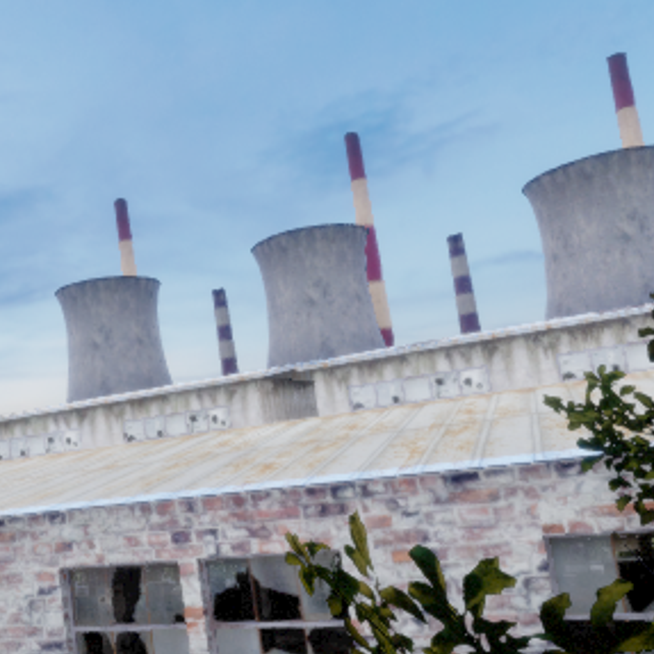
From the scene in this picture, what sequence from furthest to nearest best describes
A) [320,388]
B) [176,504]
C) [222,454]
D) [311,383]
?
[311,383], [320,388], [222,454], [176,504]

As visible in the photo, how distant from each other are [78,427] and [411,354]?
16331 millimetres

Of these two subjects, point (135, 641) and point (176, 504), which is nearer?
point (176, 504)

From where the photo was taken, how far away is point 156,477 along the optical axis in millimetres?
9823

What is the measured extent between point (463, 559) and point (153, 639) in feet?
50.9

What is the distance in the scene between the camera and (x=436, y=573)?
1.49 meters

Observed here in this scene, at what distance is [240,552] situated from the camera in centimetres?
809

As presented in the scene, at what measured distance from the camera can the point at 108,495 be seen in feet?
29.3

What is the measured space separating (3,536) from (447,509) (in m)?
5.70

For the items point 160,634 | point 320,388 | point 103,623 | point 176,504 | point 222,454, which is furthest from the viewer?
point 320,388

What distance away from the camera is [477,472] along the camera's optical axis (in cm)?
753

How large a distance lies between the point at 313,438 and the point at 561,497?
4579 mm

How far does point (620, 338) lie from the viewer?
28.4 m

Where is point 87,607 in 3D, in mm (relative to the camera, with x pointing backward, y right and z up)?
(-22068, -7760, -9134)

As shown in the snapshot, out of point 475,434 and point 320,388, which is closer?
point 475,434

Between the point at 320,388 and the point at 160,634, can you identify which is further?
the point at 320,388

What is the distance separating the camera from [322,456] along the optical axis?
9331 mm

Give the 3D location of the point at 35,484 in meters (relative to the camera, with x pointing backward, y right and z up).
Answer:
(-11.12, -4.76, -2.60)

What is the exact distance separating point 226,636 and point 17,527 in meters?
10.1

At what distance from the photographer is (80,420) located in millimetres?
34054

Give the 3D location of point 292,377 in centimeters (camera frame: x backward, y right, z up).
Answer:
(-3716, -198, -277)

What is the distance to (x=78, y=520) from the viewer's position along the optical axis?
28.4ft

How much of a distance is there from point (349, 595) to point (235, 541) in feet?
21.8
